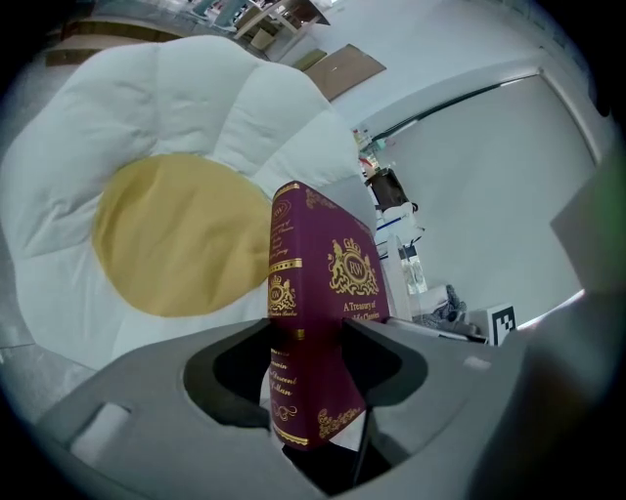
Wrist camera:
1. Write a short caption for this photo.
A gripper holds a maroon book with gold decoration beside a flower-shaped cushion.
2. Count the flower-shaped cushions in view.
One cushion
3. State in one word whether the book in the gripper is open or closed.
Closed
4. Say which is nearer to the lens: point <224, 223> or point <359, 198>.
Point <224, 223>.
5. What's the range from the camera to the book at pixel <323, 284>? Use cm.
10.0 centimetres.
